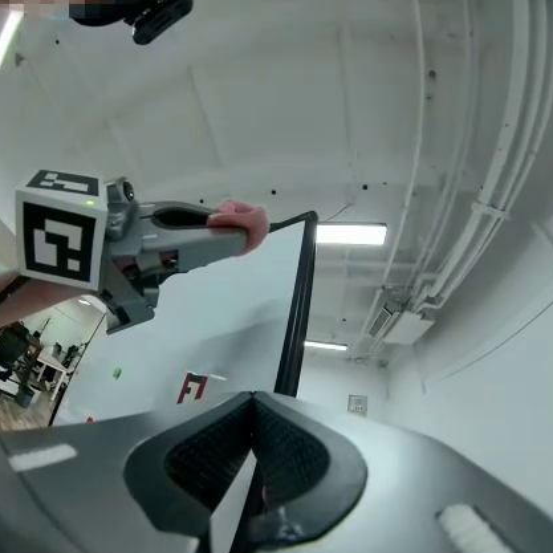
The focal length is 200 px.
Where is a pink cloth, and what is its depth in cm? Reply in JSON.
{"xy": [238, 215], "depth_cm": 18.7}
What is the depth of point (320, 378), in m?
4.50
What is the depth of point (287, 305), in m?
0.28
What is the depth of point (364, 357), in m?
4.37
